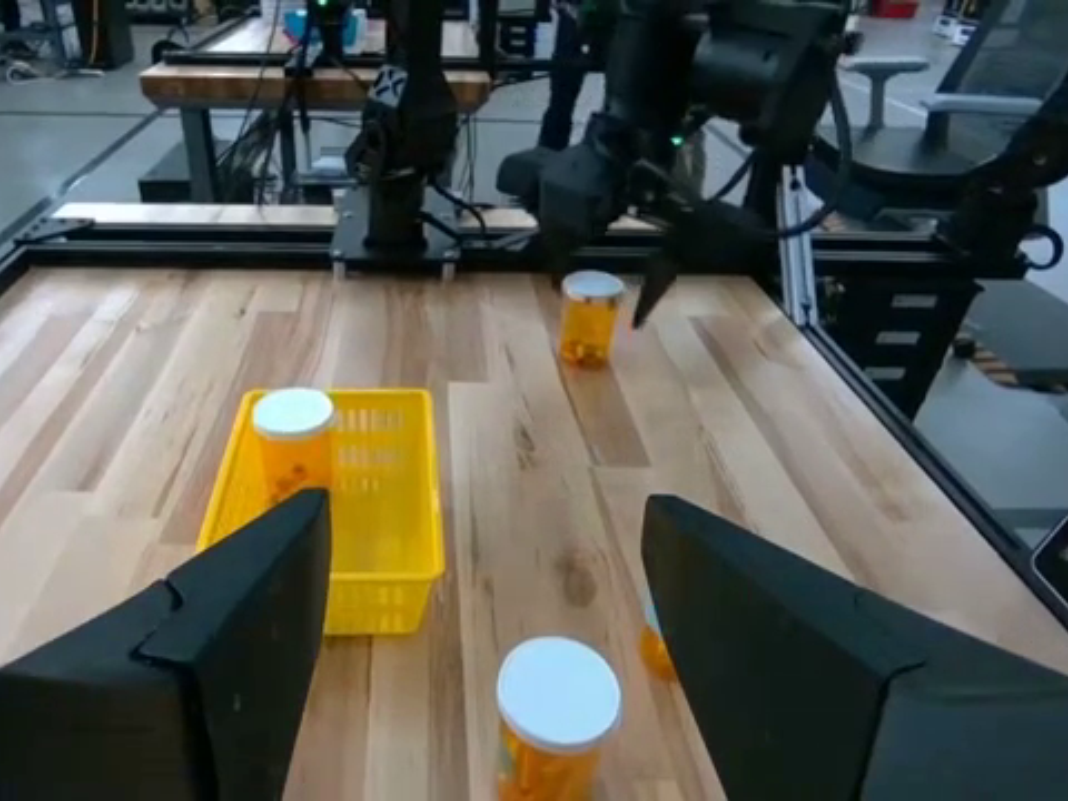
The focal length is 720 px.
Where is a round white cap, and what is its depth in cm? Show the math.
Pixel: (557, 688)
Edges: (497, 695), (619, 695)
Size in pixels = 619 - 497 = 122 px
Physical size ≈ 4.5 cm
Distance from the camera = focal length × physical size / size in pixels = 720 × 4.5 / 122 = 26.6 cm
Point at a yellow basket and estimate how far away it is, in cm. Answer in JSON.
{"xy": [386, 503], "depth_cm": 44.0}
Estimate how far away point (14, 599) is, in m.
0.375
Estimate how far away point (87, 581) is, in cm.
38.6
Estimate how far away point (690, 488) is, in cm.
45.9
